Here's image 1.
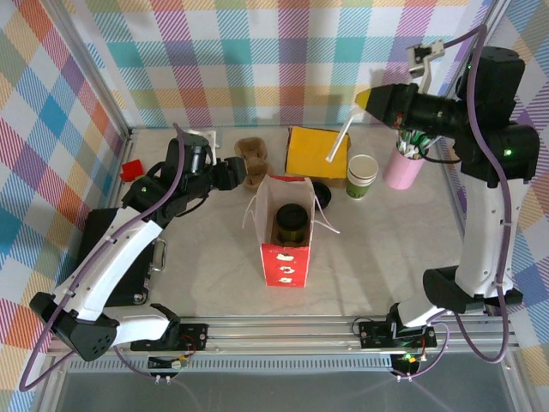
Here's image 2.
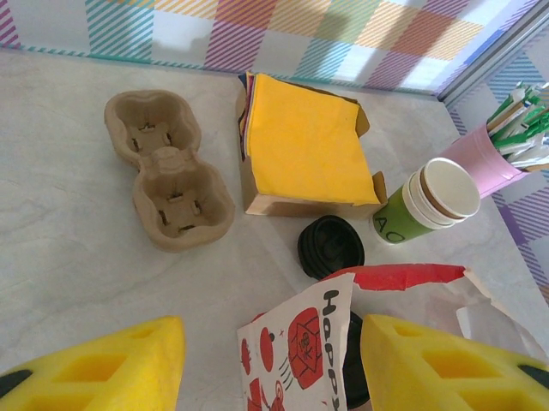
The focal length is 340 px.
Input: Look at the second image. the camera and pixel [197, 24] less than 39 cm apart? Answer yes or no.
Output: No
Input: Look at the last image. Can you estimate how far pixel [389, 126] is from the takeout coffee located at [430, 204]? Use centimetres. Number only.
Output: 30.2
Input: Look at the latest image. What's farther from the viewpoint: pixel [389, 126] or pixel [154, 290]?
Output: pixel [389, 126]
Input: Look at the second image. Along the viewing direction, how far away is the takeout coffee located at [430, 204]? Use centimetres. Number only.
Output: 42.2
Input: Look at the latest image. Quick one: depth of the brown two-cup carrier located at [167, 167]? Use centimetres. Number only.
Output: 39.2
